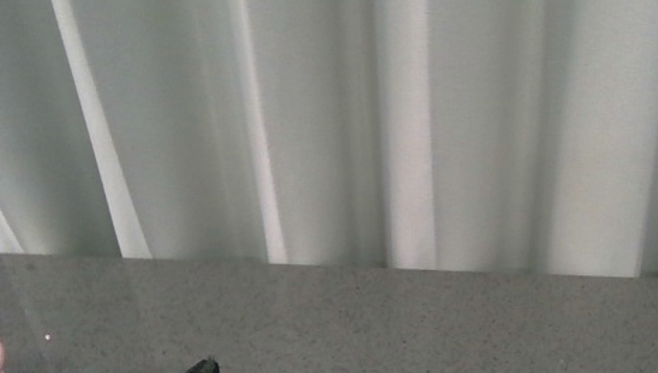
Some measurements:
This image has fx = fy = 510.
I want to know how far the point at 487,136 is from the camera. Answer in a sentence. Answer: Its depth is about 51.0cm.
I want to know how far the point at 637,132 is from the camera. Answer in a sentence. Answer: Its depth is about 46.0cm.
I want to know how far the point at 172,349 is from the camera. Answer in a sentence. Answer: Its depth is about 48.0cm.
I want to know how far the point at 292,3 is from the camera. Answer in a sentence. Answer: Its depth is about 50.8cm.
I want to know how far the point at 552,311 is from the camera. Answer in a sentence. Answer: Its depth is about 45.8cm.
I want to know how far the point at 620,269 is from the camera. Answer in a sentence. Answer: Its depth is about 50.9cm.
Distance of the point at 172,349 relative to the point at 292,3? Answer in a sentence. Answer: I get 34.1cm.
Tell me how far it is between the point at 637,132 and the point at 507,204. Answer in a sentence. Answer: That's roughly 15.0cm.
